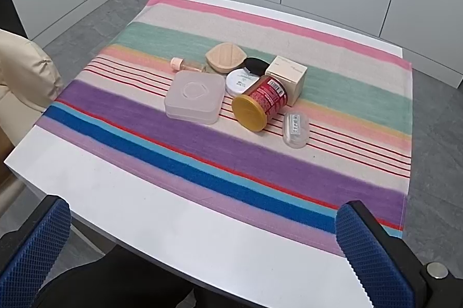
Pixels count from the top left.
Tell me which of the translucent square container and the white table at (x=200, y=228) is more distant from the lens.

the translucent square container

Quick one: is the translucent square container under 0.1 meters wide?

yes

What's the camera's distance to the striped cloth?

0.41 meters

